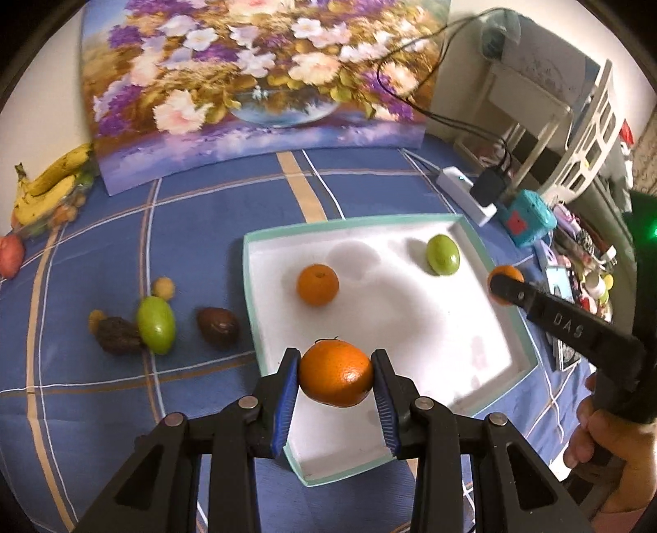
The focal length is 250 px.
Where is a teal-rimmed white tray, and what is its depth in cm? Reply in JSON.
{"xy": [508, 324], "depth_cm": 26.1}
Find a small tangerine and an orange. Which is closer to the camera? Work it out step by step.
Small tangerine: pixel (318, 285), depth ≈ 21.6 cm
Orange: pixel (336, 372), depth ≈ 9.6 cm
Comparison: 9.6 < 21.6
Closer: orange
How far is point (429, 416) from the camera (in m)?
0.065
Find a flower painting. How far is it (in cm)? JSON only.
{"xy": [254, 78], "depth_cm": 24.5}
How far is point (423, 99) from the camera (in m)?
0.348
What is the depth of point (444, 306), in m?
0.264
